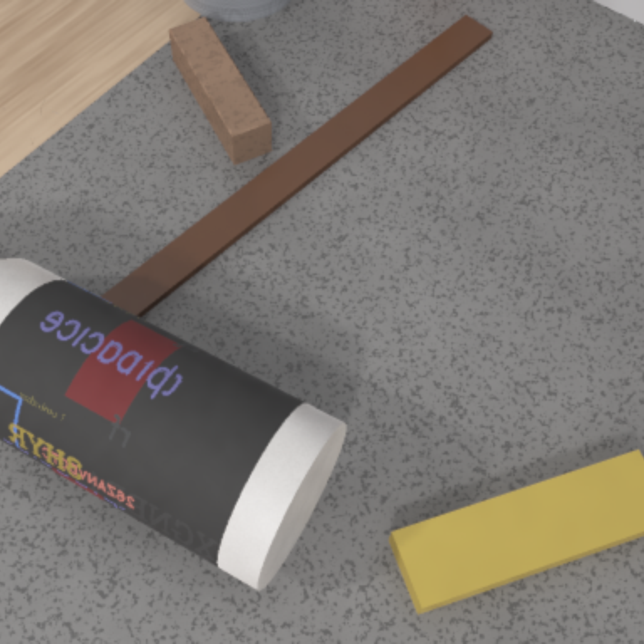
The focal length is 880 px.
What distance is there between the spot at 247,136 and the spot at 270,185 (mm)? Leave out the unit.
24
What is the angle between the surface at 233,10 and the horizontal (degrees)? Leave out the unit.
78
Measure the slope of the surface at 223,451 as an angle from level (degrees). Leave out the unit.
10
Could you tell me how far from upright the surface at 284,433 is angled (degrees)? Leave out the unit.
72
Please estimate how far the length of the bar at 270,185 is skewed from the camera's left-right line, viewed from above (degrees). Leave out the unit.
46
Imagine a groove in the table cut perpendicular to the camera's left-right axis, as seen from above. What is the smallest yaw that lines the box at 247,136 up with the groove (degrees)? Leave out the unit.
31
